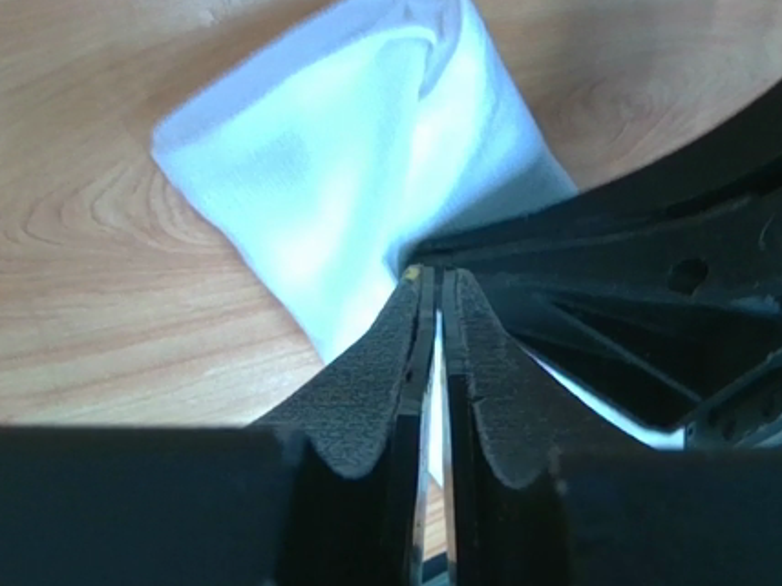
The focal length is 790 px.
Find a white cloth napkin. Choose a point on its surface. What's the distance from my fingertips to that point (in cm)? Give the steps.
Where the fingertips would meet: at (437, 285), depth ≈ 14.9 cm
White cloth napkin: at (359, 145), depth ≈ 17.8 cm
Forward = object depth - fingertip depth = 17.8 - 14.9 = 2.9 cm
Right of the fingertips ≈ -1.8 cm
Down from the fingertips ≈ -2.8 cm
Straight-line distance = √(forward² + right² + down²) = √(2.9² + (-1.8)² + (-2.8)²) = 4.4 cm
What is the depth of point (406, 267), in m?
0.199
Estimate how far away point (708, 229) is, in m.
0.162
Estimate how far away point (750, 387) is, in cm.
17.2
